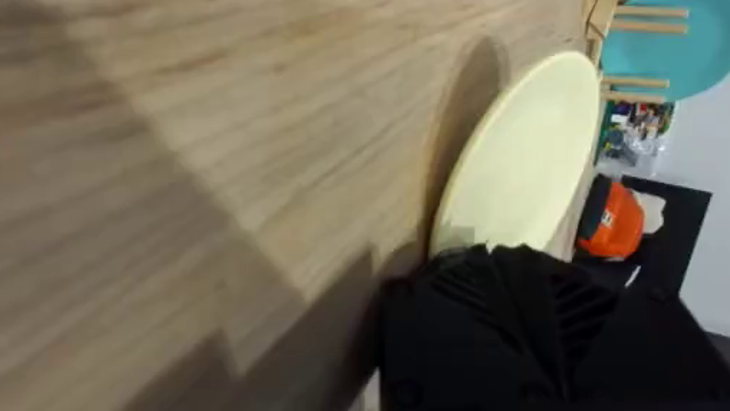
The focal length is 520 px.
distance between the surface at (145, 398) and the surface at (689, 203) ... 2687 mm.
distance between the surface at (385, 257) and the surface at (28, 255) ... 109 mm.
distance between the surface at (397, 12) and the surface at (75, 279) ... 96 mm.
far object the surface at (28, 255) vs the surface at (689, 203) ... The surface at (689, 203).
